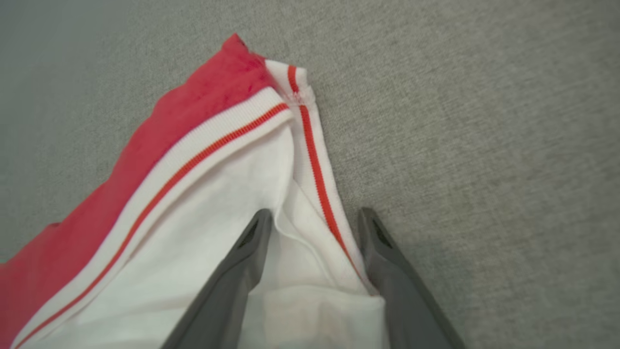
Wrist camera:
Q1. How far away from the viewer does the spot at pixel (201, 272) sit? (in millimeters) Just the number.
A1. 106

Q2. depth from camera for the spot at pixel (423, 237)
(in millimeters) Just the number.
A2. 79

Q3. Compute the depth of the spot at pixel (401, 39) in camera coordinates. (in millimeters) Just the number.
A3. 94

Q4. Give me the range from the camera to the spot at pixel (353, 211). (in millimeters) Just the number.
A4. 90

